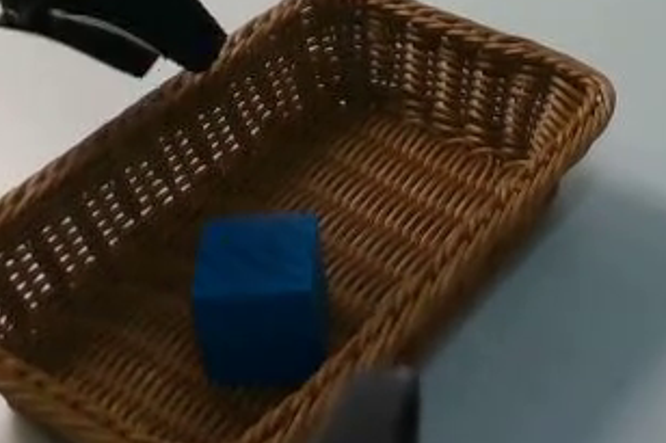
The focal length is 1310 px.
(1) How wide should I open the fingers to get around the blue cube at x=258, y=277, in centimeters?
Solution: About 5.3 centimeters
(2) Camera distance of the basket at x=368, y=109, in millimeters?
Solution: About 716 millimeters
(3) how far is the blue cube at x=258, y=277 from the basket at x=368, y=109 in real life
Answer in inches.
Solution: About 7.8 inches
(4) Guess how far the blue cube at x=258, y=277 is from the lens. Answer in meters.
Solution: About 0.534 meters
